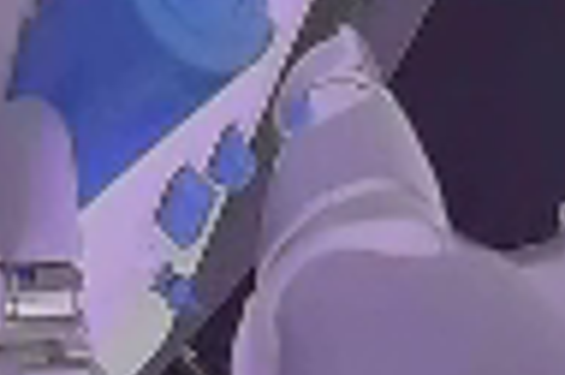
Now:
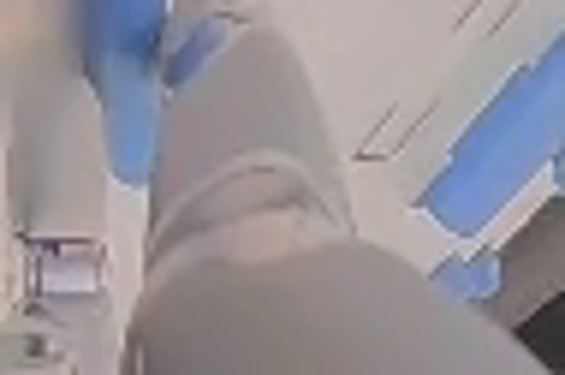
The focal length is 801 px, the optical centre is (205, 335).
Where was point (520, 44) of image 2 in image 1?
out of view
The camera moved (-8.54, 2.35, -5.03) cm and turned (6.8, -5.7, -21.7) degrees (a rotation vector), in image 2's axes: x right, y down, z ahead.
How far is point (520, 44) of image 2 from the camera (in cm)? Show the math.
In image 1: out of view, so can't triangulate
Depth by eye ≈ 18.6 cm
